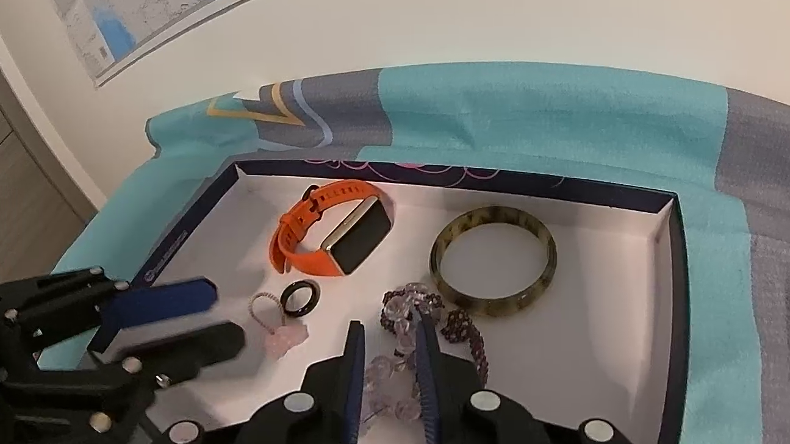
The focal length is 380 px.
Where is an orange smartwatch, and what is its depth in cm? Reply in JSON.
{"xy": [365, 226], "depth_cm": 19.7}
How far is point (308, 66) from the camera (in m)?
0.309
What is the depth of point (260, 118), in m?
0.363
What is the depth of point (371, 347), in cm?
16.7
